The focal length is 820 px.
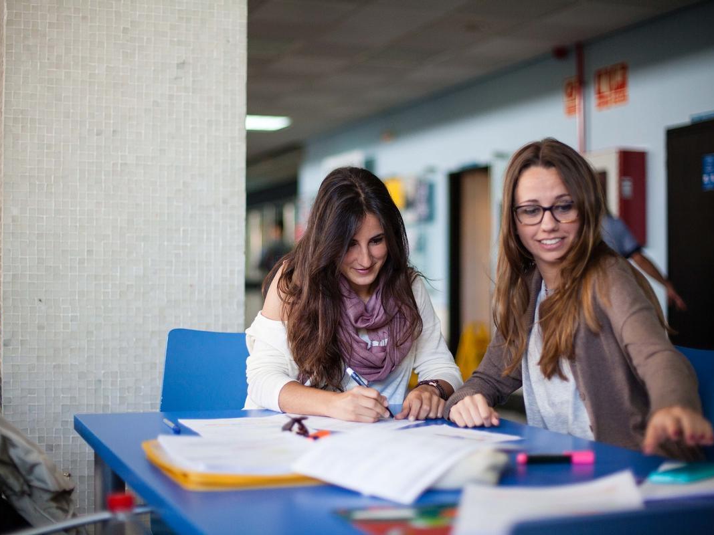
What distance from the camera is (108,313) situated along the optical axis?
2.59 m

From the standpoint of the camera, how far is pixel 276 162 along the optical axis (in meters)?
12.7

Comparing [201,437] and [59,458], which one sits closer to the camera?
[201,437]

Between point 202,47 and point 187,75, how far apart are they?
11 cm

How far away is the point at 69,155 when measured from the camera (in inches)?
101

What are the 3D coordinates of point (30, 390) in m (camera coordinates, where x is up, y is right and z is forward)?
(-0.37, -0.99, 2.50)

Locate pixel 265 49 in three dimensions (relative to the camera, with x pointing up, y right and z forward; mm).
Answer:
(1734, -727, 6529)

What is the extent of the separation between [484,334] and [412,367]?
535 cm

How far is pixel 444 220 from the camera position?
831 cm

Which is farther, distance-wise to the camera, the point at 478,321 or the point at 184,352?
the point at 478,321

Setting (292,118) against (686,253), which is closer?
(686,253)

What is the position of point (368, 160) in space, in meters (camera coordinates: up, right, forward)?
(1.28, 0.14, 9.82)

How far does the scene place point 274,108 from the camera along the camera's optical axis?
9039 millimetres

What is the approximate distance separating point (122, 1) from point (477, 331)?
561 centimetres

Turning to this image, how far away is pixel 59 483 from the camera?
144cm

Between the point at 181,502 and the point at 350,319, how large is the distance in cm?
109

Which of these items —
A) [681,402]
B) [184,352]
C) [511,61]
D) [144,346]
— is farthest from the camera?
[511,61]

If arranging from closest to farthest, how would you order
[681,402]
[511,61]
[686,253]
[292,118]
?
[681,402] < [686,253] < [511,61] < [292,118]

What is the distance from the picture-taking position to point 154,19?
2665 mm

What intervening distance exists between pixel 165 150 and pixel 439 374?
4.00 ft

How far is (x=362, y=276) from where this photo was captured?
6.77 ft

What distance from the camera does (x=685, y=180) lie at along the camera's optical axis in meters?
5.34

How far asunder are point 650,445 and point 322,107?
26.8 ft
